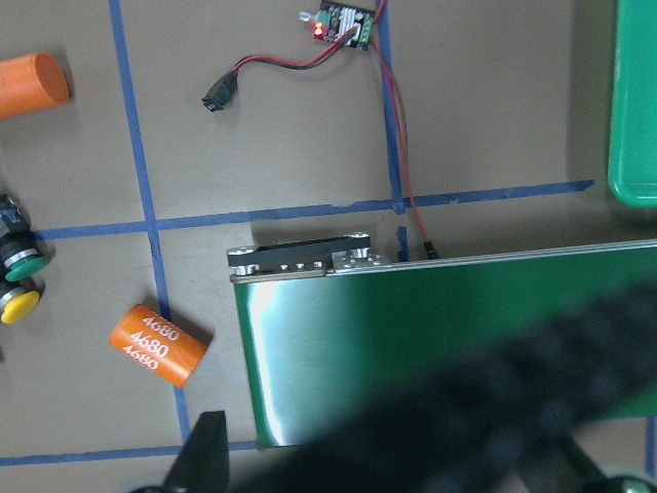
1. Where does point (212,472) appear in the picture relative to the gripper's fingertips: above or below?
below
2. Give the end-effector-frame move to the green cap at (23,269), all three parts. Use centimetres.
left by 30.2 cm / up by 0.7 cm / forward by 28.7 cm
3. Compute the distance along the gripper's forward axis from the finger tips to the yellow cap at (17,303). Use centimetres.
28.8 cm
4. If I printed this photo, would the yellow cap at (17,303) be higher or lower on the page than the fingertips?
higher
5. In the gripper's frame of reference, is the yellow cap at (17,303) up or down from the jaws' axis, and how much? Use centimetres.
down by 2.6 cm
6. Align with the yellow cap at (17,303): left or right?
left
